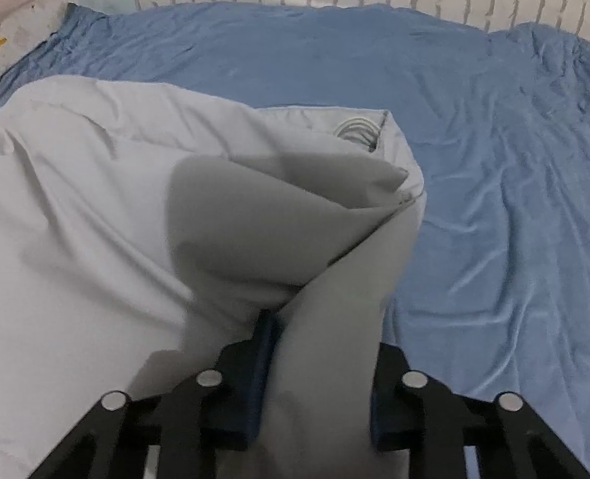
What's the depth of the surface at (375,459) in this frame (inches)?
approximately 2.5 inches
Could you estimate how far the surface at (169,52) is from the camera (inches)?
approximately 22.5 inches
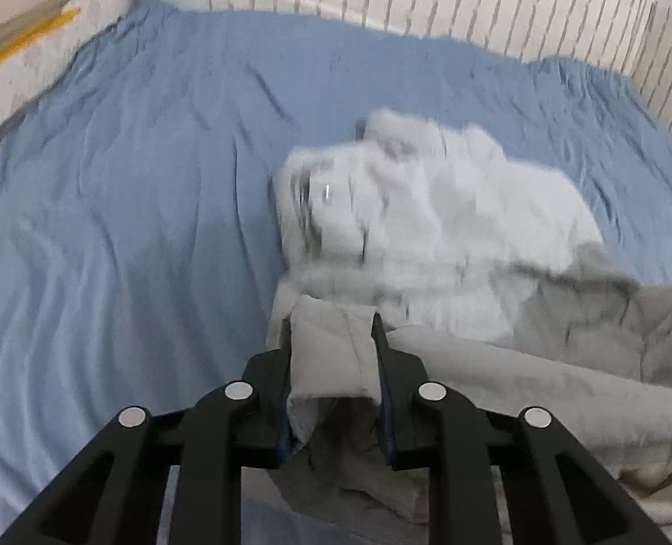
What's the depth of the surface at (178,19) in this frame (inches)?
approximately 27.6 inches
Could you estimate how far the surface at (202,460) is from the camera (inches)?
approximately 2.2 inches
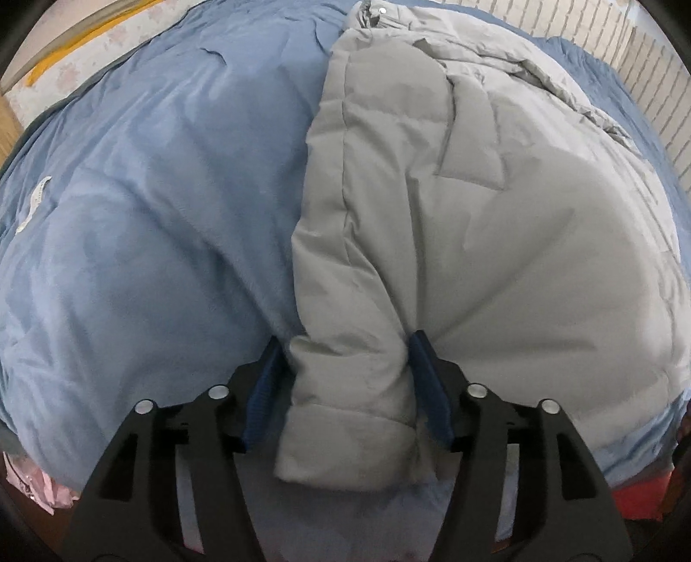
What's the depth of the surface at (318,214) in this frame (inches)?
approximately 4.4 inches
Could you estimate how far the surface at (451,117) is from the camera (inches)?
approximately 5.4 inches
